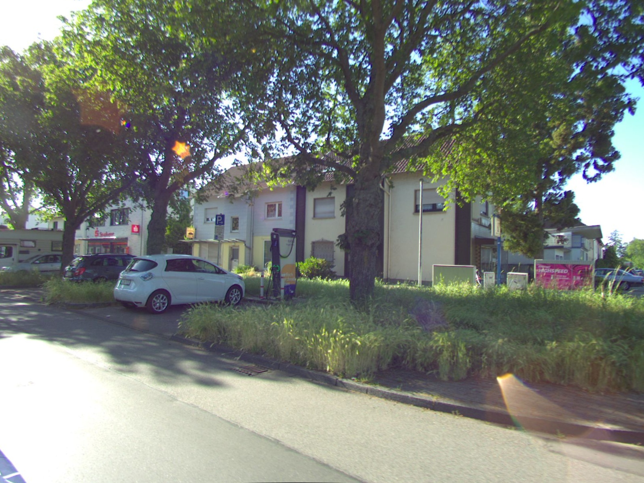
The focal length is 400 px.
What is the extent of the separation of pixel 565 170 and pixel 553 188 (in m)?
1.53

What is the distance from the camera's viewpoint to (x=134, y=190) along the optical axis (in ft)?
74.2

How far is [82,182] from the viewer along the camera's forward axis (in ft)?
62.3

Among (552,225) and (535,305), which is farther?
(552,225)

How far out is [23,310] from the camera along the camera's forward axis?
10.4m

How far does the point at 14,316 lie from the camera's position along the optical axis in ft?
30.6

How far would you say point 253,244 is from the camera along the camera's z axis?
31361 millimetres

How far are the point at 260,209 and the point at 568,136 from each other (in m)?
20.9

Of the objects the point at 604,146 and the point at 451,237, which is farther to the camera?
the point at 451,237

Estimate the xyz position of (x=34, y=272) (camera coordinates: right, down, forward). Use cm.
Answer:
(-1319, 138, 1766)

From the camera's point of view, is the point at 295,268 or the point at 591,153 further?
the point at 591,153

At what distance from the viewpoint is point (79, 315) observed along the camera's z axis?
10.0 metres

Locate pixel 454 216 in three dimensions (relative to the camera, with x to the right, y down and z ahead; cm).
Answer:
(722, -135, 2257)

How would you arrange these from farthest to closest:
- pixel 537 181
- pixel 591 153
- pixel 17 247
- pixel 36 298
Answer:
pixel 17 247 > pixel 591 153 > pixel 36 298 > pixel 537 181

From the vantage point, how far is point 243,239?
31.2 m

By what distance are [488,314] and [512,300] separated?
157 cm

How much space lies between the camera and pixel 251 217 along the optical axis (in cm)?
3146

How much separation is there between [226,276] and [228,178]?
20.0ft

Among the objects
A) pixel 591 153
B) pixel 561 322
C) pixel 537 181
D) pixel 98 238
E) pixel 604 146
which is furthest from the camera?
pixel 98 238

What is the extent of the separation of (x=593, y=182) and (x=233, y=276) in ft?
56.7

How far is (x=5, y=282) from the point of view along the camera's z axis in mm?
16466

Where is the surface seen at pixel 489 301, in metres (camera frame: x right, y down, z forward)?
(3.92, 1.38, 9.73)

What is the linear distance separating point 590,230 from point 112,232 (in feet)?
153
